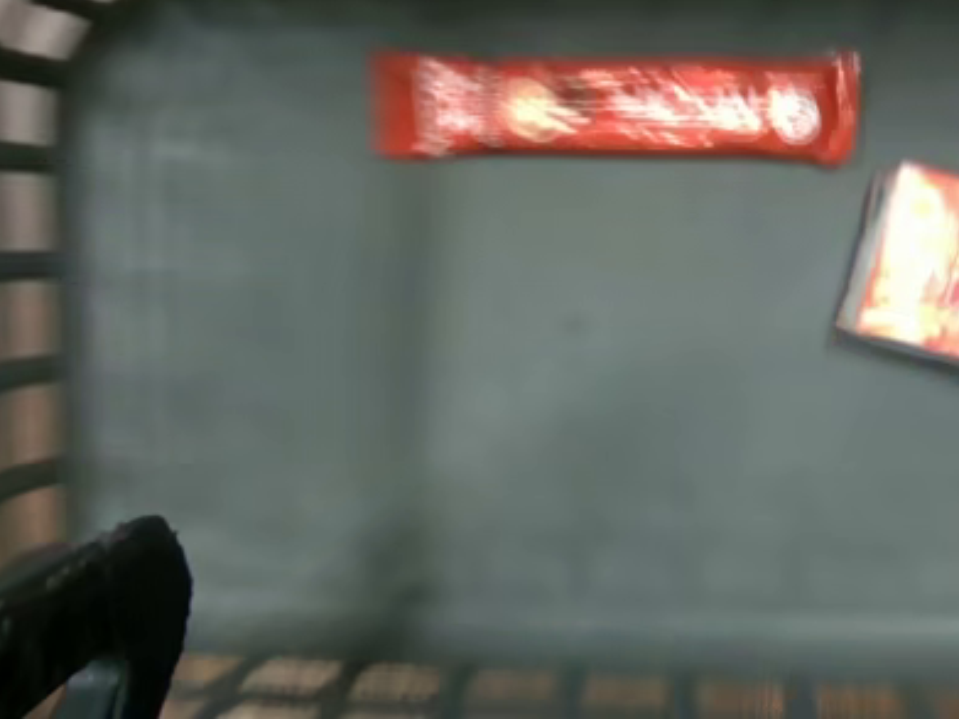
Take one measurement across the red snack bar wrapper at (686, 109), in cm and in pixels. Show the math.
True span ≈ 15.7 cm
Edge pixels: (379, 111), (857, 109)
Span in pixels = sqrt((857 - 379)^2 + (111 - 109)^2) = 478 px
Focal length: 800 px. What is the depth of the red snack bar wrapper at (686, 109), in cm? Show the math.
Depth = focal length * true span / span in pixels = 800 * 15.7 / 478 = 26.3 cm
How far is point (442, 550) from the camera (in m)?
0.27
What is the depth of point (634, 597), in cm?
27.0
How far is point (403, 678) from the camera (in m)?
0.27
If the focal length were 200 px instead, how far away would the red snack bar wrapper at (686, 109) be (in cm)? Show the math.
Depth = focal length * true span / span in pixels = 200 * 15.7 / 478 = 6.6 cm
